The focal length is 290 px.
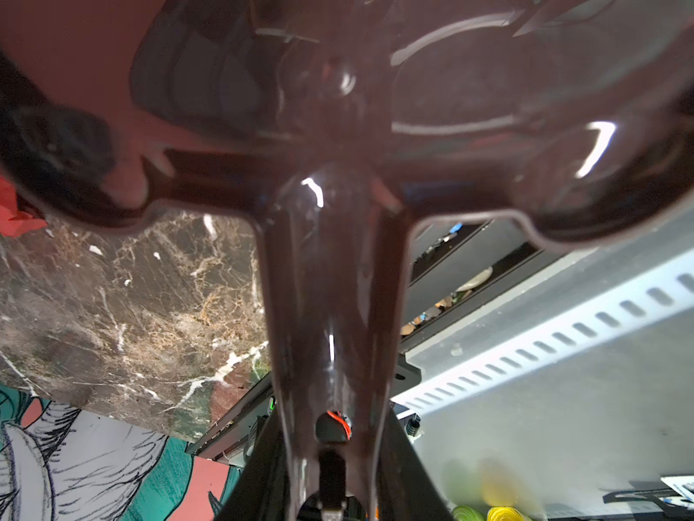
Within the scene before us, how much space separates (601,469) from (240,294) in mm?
374

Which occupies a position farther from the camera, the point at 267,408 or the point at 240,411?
the point at 240,411

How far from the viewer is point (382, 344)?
2.73 inches

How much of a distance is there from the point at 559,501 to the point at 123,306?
0.527m

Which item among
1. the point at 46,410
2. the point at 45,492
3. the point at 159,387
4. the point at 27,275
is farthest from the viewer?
the point at 46,410

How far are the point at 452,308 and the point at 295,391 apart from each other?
12.4cm

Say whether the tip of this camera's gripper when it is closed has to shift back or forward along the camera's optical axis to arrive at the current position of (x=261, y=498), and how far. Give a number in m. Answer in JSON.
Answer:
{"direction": "back", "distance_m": 0.040}

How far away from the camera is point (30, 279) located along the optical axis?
180 mm

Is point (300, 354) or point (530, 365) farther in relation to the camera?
point (530, 365)

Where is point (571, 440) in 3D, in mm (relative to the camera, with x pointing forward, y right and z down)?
(261, 189, 142)

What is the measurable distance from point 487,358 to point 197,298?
0.609 feet

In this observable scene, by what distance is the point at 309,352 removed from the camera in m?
0.064

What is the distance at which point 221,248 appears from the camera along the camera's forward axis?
0.148 m

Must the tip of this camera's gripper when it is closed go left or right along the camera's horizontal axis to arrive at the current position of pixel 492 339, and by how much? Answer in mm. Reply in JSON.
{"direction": "right", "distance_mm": 90}

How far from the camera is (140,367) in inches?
9.95

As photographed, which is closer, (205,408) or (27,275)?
(27,275)

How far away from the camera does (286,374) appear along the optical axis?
6.6cm

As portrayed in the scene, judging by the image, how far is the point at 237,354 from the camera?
22.2 cm

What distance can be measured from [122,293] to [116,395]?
0.201 metres

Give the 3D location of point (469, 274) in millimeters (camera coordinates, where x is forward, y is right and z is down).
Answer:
(148, 60, 6)

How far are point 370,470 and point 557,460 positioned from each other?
0.335m

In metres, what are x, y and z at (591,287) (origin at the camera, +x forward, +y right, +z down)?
(0.143, 0.114, 0.012)

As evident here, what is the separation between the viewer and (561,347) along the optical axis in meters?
0.176

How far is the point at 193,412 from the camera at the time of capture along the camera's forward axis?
0.316m

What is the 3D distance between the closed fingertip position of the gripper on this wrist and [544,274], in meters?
0.115

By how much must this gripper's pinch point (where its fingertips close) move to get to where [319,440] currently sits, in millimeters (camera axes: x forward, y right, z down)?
(-33, 0, -13)

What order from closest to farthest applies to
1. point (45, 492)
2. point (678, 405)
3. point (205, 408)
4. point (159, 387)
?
1. point (678, 405)
2. point (159, 387)
3. point (205, 408)
4. point (45, 492)
